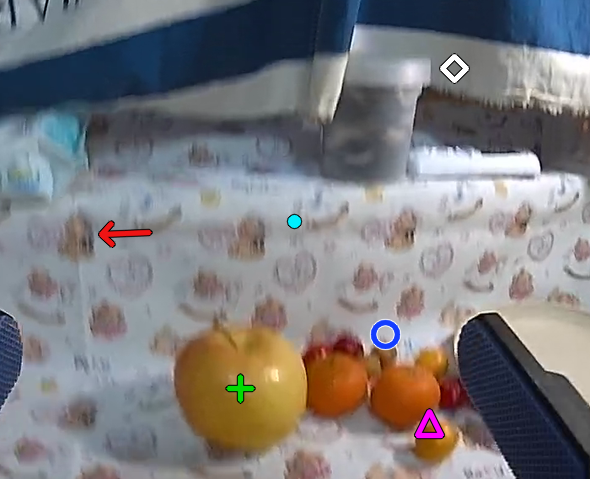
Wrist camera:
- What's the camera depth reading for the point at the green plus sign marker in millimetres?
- 310 mm
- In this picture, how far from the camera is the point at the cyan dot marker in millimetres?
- 407 mm
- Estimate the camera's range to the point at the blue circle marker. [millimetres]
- 467 mm
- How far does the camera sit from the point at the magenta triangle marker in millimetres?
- 368 mm
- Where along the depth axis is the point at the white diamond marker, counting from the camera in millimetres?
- 446 mm
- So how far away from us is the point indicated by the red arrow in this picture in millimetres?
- 371 mm
